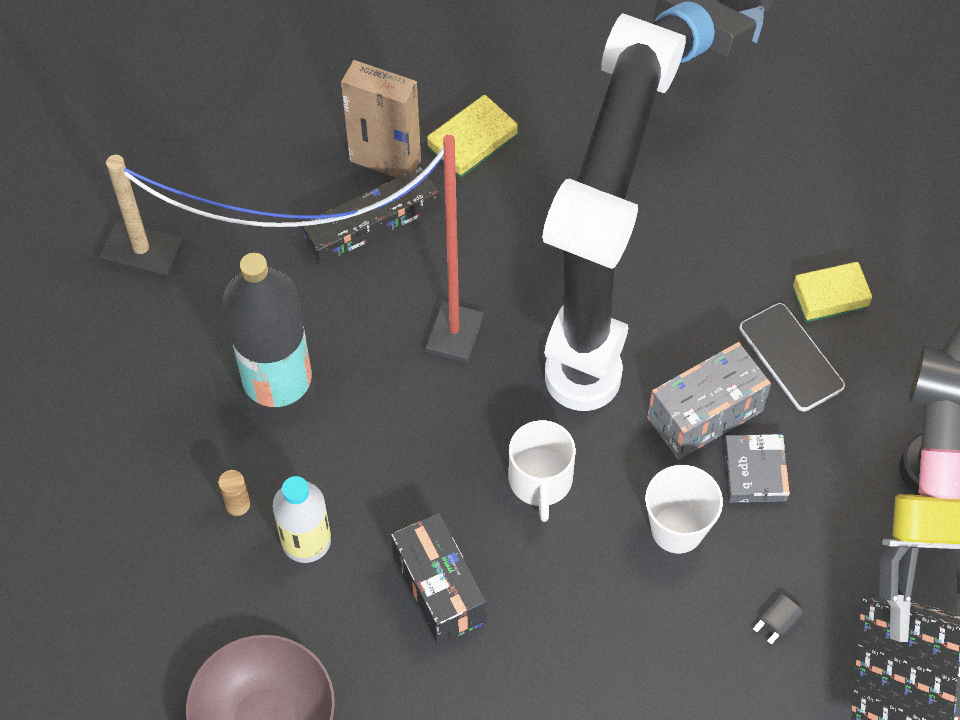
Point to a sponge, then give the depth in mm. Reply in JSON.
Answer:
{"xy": [475, 134], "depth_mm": 2549}

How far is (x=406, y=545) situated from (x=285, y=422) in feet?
0.869

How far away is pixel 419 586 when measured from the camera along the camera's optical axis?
86.18 inches

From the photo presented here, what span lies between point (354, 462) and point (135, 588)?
1.016 ft

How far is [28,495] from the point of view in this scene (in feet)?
7.626

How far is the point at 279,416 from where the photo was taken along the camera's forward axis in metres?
2.361

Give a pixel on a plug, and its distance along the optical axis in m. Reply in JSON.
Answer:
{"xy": [779, 617], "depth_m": 2.226}

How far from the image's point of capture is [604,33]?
2.665 metres

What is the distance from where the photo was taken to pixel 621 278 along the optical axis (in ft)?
8.109

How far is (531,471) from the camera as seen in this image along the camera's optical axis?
233.4 centimetres

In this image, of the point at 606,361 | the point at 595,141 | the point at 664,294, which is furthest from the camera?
the point at 664,294

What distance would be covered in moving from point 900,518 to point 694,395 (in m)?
0.417

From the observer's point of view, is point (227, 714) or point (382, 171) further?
point (382, 171)

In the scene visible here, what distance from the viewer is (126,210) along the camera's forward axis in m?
2.381

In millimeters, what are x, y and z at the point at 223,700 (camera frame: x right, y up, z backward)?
(-300, -398, -2189)

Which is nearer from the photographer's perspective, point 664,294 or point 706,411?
point 706,411

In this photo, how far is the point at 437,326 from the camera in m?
2.421

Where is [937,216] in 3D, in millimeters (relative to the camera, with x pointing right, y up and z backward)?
(616, 193, -2517)

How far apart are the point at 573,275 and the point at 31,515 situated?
74.9 cm
